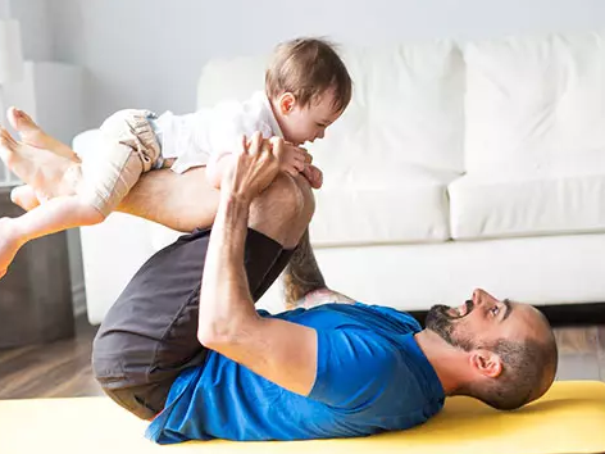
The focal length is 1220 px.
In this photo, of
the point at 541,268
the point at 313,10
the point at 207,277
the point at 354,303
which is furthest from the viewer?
the point at 313,10

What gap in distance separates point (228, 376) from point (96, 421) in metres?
0.51

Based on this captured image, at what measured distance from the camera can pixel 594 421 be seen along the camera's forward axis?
8.53ft

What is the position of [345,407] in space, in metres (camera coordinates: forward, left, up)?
(2.42, -0.09, -0.36)

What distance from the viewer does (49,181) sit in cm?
272

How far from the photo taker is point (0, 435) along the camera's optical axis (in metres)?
2.84

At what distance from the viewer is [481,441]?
8.14 ft

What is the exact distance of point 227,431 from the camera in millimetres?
2602

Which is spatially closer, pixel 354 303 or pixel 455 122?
pixel 354 303

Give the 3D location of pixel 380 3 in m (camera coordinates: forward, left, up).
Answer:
(4.97, -0.32, 0.91)

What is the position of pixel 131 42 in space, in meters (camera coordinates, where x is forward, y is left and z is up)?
(5.19, 0.73, 0.78)

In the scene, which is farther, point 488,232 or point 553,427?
point 488,232

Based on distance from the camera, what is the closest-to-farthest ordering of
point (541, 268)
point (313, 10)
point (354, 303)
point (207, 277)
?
point (207, 277), point (354, 303), point (541, 268), point (313, 10)

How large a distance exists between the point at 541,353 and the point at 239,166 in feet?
2.41

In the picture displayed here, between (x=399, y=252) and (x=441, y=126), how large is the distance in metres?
0.72

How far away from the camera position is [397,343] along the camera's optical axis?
98.4 inches

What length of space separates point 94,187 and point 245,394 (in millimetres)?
538

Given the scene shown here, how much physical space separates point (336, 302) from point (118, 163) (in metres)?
0.65

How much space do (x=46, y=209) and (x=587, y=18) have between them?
9.54 ft

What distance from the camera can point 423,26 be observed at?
495cm

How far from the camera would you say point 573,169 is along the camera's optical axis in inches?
151

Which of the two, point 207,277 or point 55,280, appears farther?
point 55,280

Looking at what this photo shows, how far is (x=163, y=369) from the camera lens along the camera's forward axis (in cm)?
257
